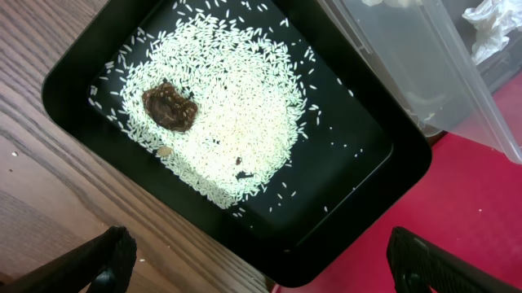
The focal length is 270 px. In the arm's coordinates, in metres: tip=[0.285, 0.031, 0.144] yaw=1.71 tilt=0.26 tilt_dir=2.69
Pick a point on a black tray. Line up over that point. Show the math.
Black tray: at (298, 236)
Going straight down, the gripper lands at: (236, 144)
Gap right in the picture: about 0.064 m
Gap up in the picture: about -0.104 m
Picture right, in the arm's axes = (cos(yaw), sin(yaw)) = (cos(1.71), sin(1.71)) = (-0.139, 0.990)
Picture up, in the arm's axes = (-sin(yaw), cos(yaw)) = (-0.990, -0.139)
Move = gap right * picture right + gap up * picture up = 0.064 * (-0.139, 0.990) + (-0.104) * (-0.990, -0.139) = (0.094, 0.078) m
New position = tip + move = (0.285, 0.031) + (0.094, 0.078) = (0.379, 0.109) m
Distance to move = sqrt(0.094^2 + 0.078^2) = 0.122 m
Already lined up (within 0.02 m)? 0.122 >= 0.02, so no
